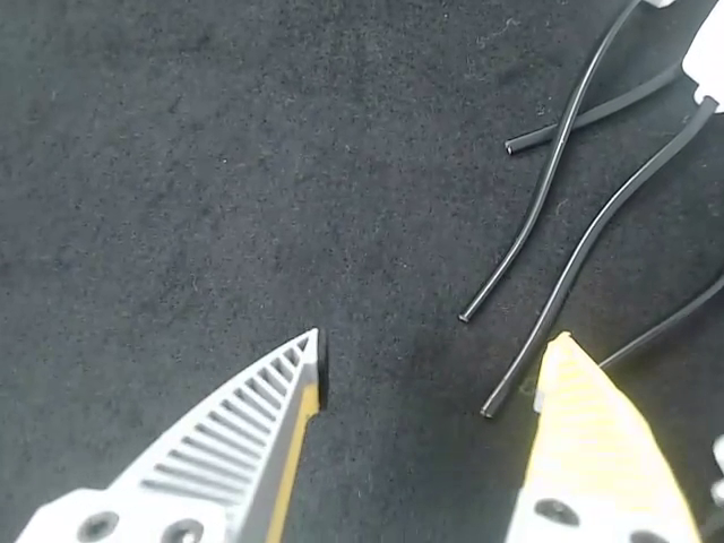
Next, the distance between point <37, 281> and point <484, 391>. Give it in mm. -> 157 millimeters
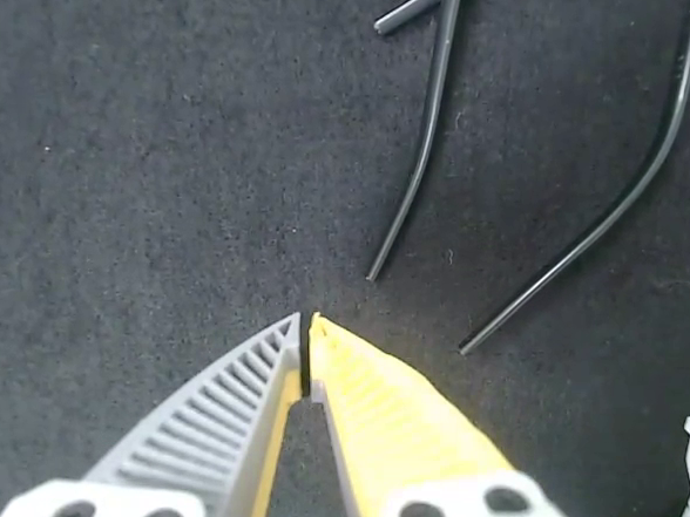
Next, the distance between point <261, 177> and point <221, 349>. Give it in mm. -> 53 millimeters
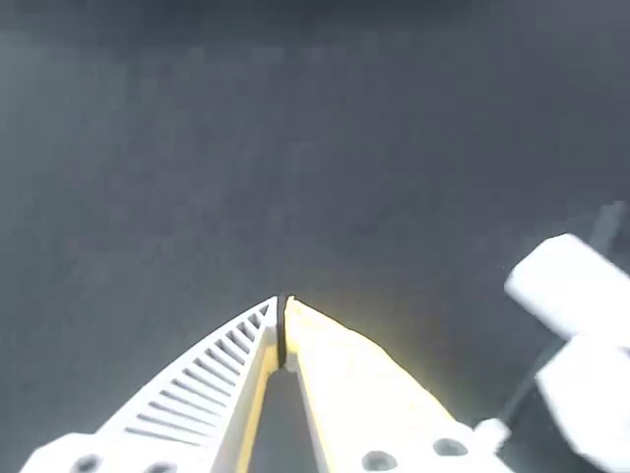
Next, the distance between point <191, 418> and point <263, 349>. Give it in mm. -> 29 millimeters
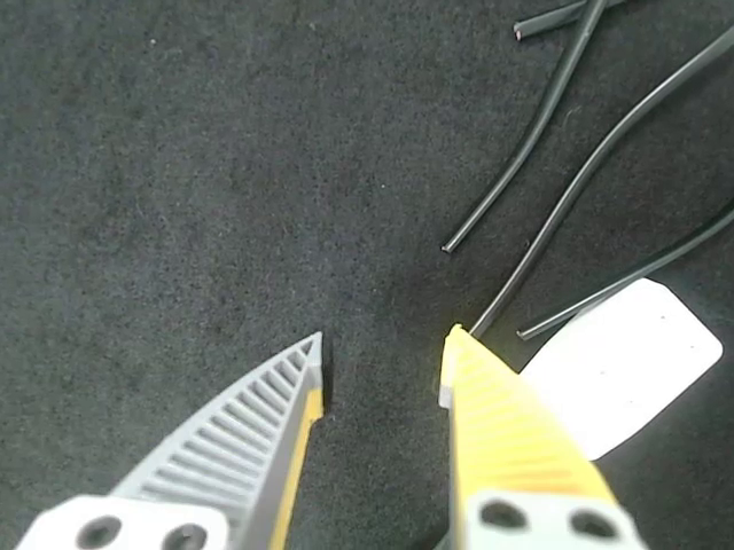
Next, the distance between point <491, 422> and point <360, 236>. Give it in mm. -> 72 millimeters
